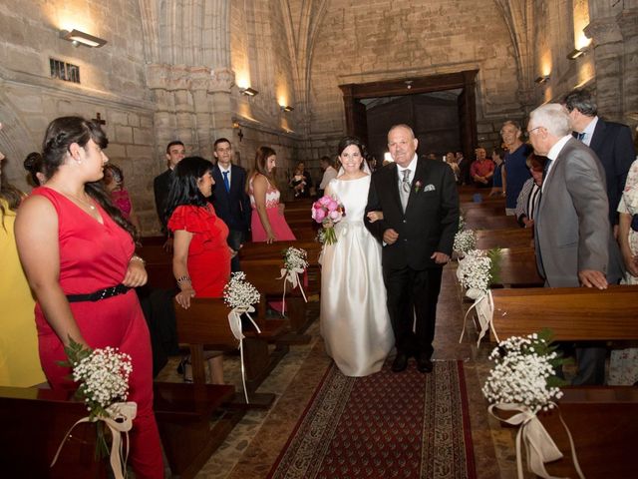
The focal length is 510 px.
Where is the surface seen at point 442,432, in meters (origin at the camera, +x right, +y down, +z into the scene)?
(0.78, 1.22, 3.21)

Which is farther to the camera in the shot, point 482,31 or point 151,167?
point 482,31

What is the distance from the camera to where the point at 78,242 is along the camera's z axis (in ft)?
7.02

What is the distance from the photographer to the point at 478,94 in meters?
17.7

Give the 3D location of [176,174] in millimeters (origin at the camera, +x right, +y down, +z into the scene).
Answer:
(-989, -455, 3529)

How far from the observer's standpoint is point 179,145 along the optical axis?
6133 millimetres

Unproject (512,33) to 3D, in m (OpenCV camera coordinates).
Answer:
(6.47, -6.86, 16.91)

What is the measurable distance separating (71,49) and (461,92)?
43.5ft

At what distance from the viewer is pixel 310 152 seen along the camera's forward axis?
62.0 feet

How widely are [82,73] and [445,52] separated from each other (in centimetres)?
1312

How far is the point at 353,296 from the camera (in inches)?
168

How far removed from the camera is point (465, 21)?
1730cm

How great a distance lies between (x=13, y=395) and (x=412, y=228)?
9.84 feet

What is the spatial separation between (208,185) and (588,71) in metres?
10.7

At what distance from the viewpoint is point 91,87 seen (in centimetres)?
809

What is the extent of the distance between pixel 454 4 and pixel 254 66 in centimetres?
739

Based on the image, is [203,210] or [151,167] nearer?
[203,210]

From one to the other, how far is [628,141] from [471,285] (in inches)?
77.1

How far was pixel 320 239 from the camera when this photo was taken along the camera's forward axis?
4535 mm

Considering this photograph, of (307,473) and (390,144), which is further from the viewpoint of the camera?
(390,144)

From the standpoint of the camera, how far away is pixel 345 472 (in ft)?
9.42

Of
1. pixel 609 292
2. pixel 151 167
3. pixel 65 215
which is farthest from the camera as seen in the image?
pixel 151 167

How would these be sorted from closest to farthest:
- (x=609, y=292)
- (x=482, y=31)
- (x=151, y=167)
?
(x=609, y=292)
(x=151, y=167)
(x=482, y=31)
